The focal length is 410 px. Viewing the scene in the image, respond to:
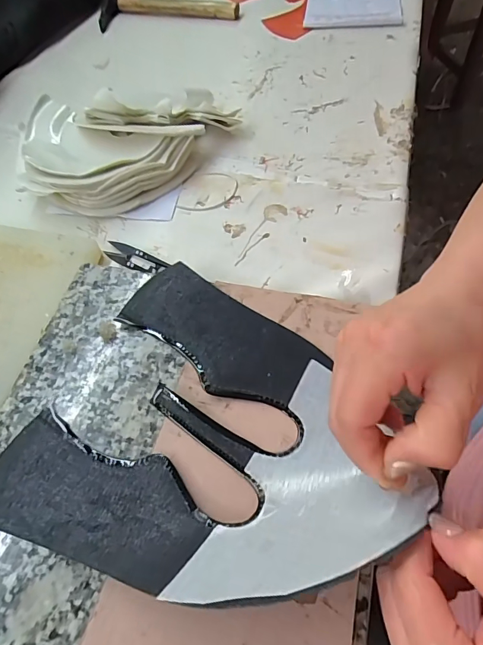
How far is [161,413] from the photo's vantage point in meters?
0.297

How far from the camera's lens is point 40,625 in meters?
0.236

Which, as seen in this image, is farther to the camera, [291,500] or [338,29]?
[338,29]

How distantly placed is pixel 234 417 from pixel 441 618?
6.32 inches

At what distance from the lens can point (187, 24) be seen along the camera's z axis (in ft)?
2.147

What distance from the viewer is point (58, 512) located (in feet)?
0.864

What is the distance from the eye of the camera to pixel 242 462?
0.889 ft

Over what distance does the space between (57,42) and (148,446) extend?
0.688 metres

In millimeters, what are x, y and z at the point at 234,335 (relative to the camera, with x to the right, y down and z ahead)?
(-6, 11, 324)

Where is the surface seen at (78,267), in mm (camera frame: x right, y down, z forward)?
(-151, -51, 378)

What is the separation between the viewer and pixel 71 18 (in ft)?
2.173

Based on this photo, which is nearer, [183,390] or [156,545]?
[156,545]

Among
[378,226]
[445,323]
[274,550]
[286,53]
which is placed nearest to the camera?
[445,323]

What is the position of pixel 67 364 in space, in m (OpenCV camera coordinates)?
(-0.139, 0.034, 0.325)

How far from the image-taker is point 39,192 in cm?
41.9

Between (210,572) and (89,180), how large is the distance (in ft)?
1.226

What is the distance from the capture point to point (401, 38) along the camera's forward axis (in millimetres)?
593

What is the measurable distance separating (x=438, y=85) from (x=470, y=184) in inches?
24.57

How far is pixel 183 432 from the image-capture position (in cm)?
28.8

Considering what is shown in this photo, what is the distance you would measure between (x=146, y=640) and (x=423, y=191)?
5.106ft

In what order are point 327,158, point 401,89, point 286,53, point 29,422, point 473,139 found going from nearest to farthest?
point 29,422, point 327,158, point 401,89, point 286,53, point 473,139

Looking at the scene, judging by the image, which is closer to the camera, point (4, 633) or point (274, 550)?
point (274, 550)

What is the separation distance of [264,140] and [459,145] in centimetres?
140.4
